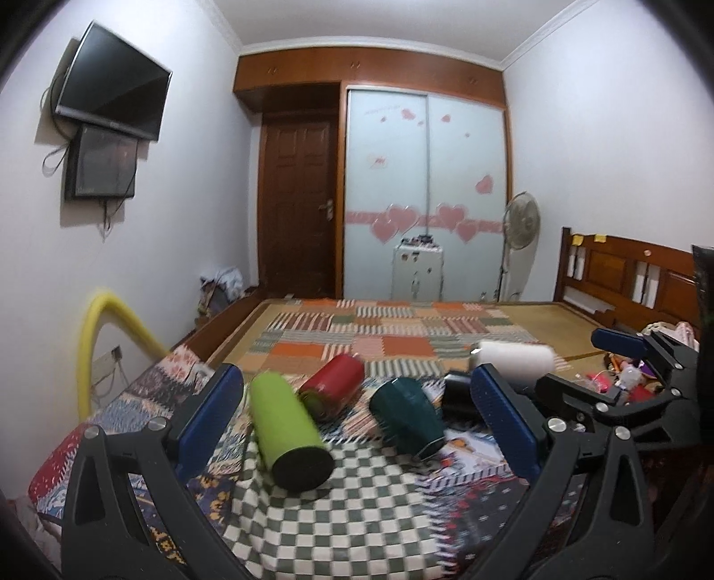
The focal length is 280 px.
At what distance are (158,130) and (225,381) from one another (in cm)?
157.3

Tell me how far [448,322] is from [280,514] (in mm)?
1141

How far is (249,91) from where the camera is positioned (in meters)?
1.914

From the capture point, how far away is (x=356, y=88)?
1906 millimetres

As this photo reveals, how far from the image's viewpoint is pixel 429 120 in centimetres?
200.8

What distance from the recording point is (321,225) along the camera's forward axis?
2821 mm

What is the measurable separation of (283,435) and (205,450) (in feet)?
0.583

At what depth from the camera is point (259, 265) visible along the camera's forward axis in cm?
291.3

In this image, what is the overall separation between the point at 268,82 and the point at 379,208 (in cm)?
157.0

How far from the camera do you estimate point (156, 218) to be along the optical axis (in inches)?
47.56

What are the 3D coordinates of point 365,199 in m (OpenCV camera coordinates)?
(0.065, -0.728, 2.196)

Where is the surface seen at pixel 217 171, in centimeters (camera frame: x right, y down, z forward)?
(-116.9, -97.1, 193.5)

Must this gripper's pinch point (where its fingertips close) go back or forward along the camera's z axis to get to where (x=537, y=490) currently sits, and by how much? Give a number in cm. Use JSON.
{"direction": "back", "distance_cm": 9.1}

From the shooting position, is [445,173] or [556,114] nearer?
[556,114]

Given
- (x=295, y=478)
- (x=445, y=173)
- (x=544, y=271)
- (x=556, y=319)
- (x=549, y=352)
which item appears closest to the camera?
(x=295, y=478)

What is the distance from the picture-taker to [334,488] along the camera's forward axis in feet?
0.731

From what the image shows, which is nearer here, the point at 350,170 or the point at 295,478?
the point at 295,478

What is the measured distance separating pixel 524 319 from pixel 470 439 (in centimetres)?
121.0

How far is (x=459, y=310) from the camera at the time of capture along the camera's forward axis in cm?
139.4

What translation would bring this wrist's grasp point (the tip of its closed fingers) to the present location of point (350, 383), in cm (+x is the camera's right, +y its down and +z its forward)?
(-1.0, 9.8, 23.3)

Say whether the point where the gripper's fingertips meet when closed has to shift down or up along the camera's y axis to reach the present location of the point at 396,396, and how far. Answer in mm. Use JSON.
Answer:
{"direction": "down", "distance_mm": 86}

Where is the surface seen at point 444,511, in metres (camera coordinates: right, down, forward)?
(0.082, 0.211, 0.185)

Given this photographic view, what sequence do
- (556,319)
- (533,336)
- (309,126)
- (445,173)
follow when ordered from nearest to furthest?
(533,336) < (556,319) < (445,173) < (309,126)

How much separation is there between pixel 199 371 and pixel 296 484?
0.504 meters

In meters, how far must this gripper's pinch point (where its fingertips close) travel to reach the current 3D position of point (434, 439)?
0.182

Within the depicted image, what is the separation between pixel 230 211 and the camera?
2302 mm

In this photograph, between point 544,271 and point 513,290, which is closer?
point 544,271
